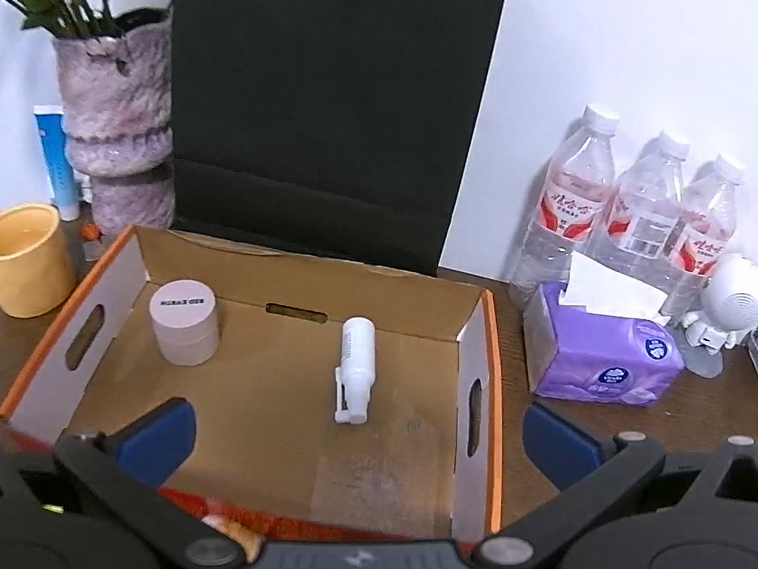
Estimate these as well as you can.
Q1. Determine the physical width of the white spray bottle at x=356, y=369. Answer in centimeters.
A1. 3.3

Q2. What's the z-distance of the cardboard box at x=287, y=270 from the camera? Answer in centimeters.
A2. 44.5

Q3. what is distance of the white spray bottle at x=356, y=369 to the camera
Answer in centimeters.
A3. 40.2

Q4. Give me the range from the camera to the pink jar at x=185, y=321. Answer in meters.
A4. 0.385

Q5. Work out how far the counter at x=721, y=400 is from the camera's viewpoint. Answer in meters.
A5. 0.450

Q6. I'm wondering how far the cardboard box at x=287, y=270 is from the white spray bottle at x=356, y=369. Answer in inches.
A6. 4.3

